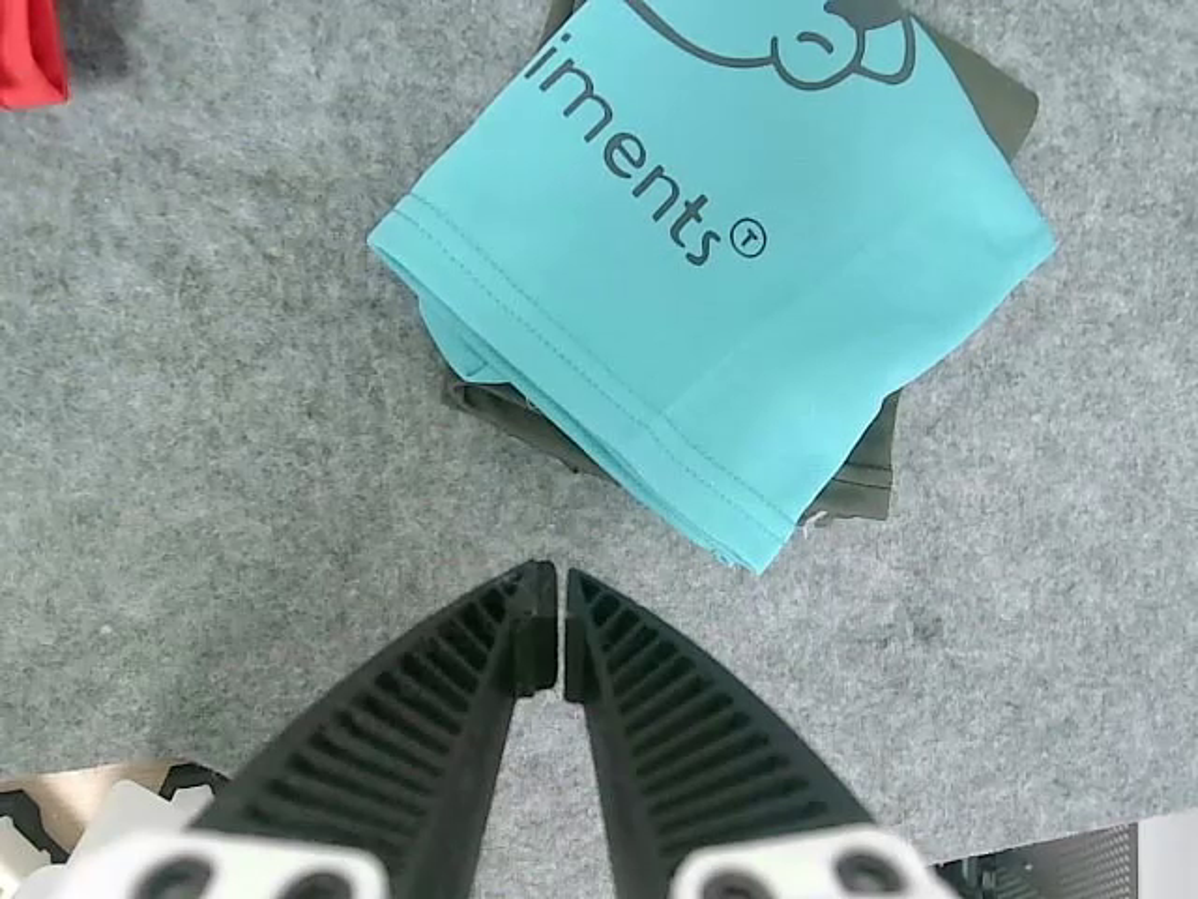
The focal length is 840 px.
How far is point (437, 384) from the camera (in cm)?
26.8
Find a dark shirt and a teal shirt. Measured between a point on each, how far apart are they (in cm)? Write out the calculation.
Dark shirt: at (493, 397), depth ~ 24.2 cm
Teal shirt: at (749, 281), depth ~ 24.7 cm
Gap across the image ~ 8.2 cm
Depth gap = 24.7 - 24.2 = 0.5 cm
Straight-line distance = sqrt(gap across the image**2 + depth gap**2) = sqrt(8.2**2 + 0.5**2) = 8.2 cm
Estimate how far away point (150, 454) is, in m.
0.250
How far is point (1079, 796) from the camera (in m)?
0.356
